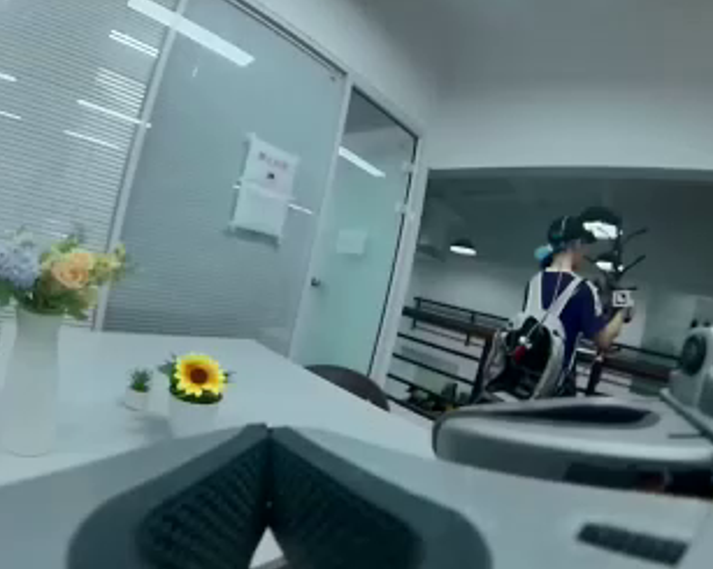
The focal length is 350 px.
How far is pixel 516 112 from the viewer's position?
8.392 feet

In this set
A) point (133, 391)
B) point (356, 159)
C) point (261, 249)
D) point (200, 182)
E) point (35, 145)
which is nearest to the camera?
point (133, 391)

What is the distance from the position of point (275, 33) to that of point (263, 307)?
60.30 inches

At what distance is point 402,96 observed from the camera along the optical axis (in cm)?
256.5

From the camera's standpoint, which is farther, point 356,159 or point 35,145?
point 356,159

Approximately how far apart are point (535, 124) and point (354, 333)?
2.091 m

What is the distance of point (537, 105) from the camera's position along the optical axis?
2.465m

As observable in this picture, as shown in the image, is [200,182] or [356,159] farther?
[356,159]

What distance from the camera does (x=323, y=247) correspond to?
7.443 feet

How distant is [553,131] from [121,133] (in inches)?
108.74

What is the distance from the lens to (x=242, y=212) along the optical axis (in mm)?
1654

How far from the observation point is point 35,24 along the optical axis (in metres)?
0.742

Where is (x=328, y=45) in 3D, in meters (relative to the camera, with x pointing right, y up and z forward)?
(-0.114, 1.489, 1.910)

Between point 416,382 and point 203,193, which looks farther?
point 416,382

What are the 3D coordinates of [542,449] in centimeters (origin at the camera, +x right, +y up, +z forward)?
(6.2, -5.4, 10.9)

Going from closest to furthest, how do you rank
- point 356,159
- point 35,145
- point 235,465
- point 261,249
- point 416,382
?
point 235,465 < point 35,145 < point 261,249 < point 356,159 < point 416,382

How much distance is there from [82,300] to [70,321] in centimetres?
98.5

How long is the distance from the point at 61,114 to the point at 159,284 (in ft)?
2.718

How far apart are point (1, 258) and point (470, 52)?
3606 millimetres

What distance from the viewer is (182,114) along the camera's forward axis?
131.4cm

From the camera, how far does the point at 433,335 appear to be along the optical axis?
10.732 feet

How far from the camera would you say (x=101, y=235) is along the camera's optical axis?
1.147 meters

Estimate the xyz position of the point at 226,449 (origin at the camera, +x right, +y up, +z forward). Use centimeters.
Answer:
(-3.6, -4.9, 9.3)
